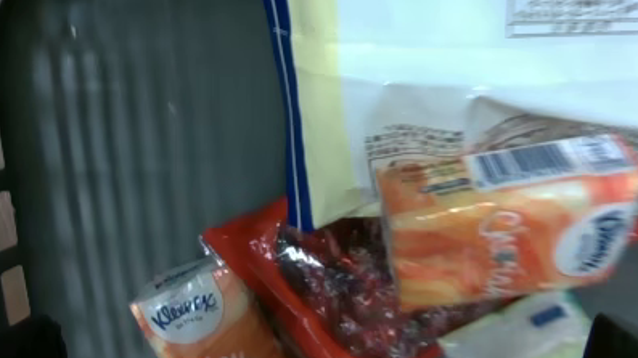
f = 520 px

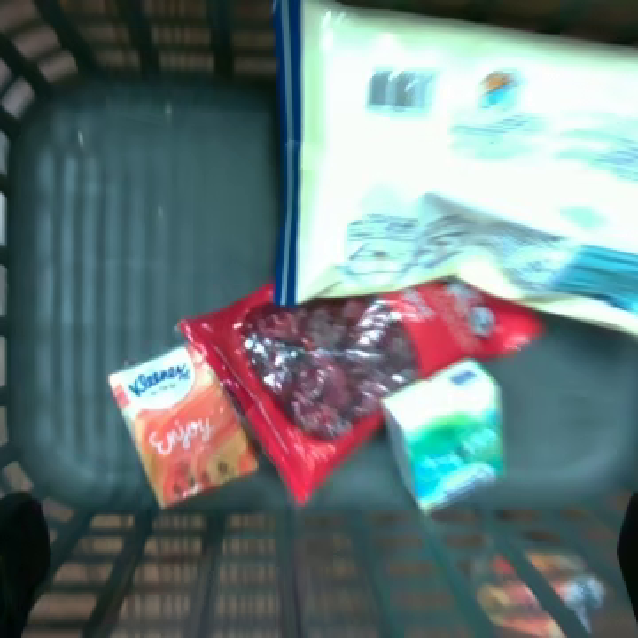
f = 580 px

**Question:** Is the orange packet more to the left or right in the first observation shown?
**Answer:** right

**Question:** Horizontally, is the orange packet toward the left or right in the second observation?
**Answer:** left

